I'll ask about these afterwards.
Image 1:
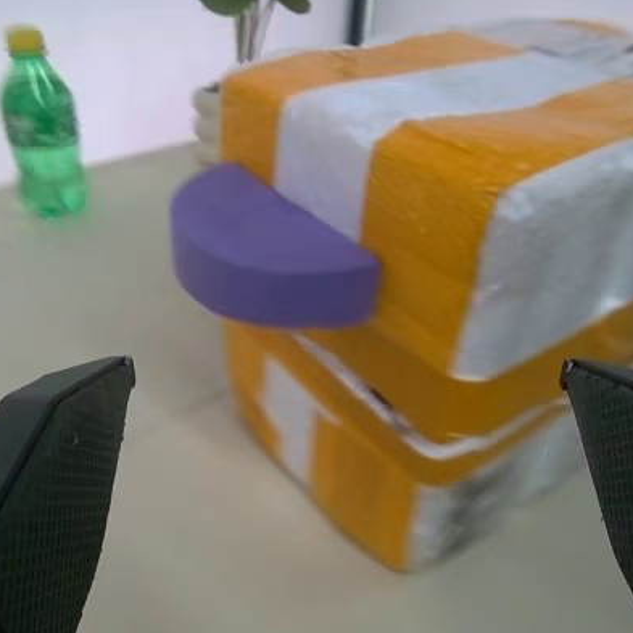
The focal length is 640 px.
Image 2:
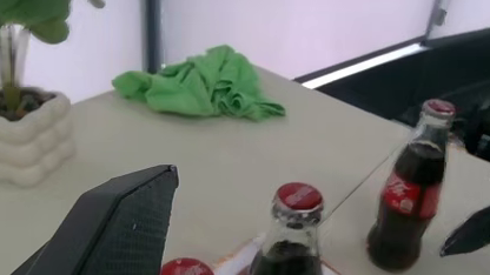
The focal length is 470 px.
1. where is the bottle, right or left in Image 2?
right
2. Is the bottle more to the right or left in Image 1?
left
